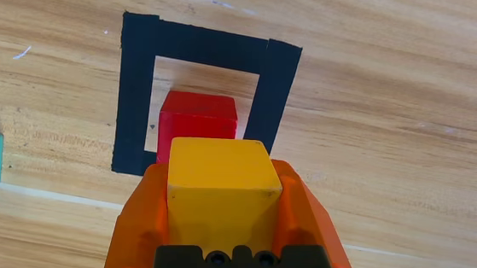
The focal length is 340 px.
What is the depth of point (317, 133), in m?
0.212
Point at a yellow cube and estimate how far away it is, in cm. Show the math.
Position in the image: (223, 181)
Edge pixels: (168, 195), (277, 200)
Size in pixels = √((277 − 168)² + (200 − 195)²) = 109 px
True size ≈ 3.8 cm
Distance = focal length × true size ÷ size in pixels = 340 × 3.8 ÷ 109 = 11.9 cm
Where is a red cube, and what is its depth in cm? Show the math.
Position in the image: (189, 114)
Edge pixels: (159, 125), (235, 129)
Size in pixels = √((235 − 159)² + (129 − 125)²) = 76 px
True size ≈ 3.9 cm
Distance = focal length × true size ÷ size in pixels = 340 × 3.9 ÷ 76 = 17.4 cm
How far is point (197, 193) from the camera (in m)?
0.114
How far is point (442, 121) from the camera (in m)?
0.205
